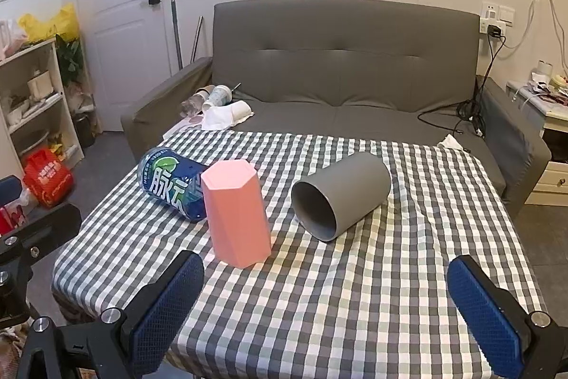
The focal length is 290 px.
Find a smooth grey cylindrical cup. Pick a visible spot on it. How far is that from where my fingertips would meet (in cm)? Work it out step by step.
Where the fingertips would meet: at (330, 250), depth ≈ 12.9 cm
Smooth grey cylindrical cup: at (331, 199), depth ≈ 28.1 cm
Ahead = object depth - fingertip depth = 28.1 - 12.9 = 15.2 cm
Right of the fingertips ≈ 0.2 cm
Down from the fingertips ≈ -0.8 cm
Distance = sqrt(ahead^2 + right^2 + down^2) = sqrt(15.2^2 + 0.2^2 + (-0.8)^2) = 15.2 cm
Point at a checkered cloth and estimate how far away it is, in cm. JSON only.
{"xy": [351, 325], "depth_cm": 22.9}
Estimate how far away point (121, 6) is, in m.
1.196
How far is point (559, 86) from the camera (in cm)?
103.8
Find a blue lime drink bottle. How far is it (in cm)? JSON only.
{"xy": [167, 175], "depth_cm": 30.9}
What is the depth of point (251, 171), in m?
0.259
